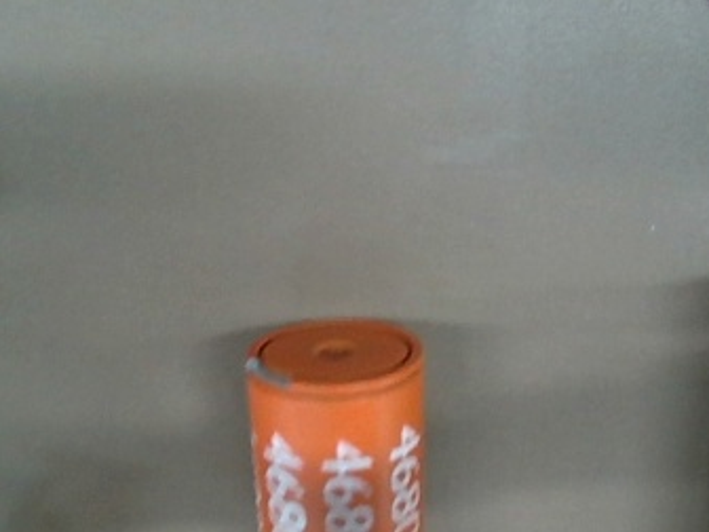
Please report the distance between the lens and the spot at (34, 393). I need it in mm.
Its depth is about 232 mm.

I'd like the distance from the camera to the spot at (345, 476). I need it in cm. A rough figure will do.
I'd say 19 cm.

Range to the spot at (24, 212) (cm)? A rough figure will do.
That's 22 cm.

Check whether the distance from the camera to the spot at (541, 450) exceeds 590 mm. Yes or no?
No.

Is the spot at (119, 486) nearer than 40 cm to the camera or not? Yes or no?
Yes.

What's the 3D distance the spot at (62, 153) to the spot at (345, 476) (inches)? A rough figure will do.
About 4 in.

